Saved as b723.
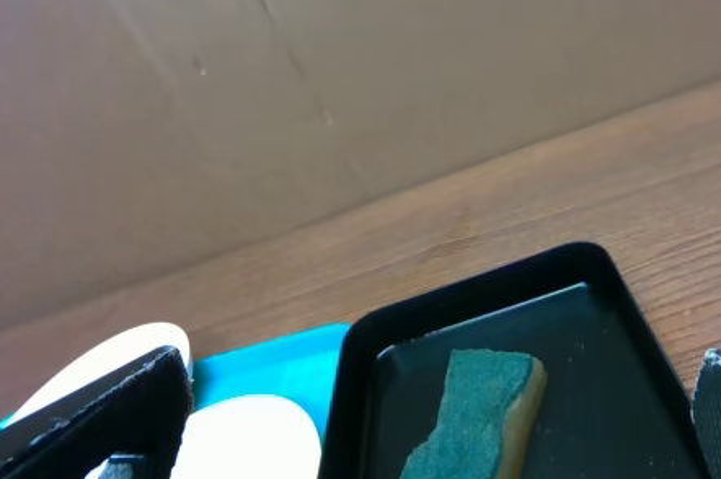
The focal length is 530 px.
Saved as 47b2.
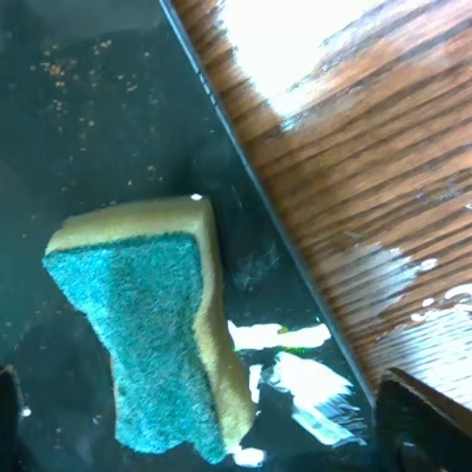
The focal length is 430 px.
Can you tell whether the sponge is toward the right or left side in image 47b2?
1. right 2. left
2
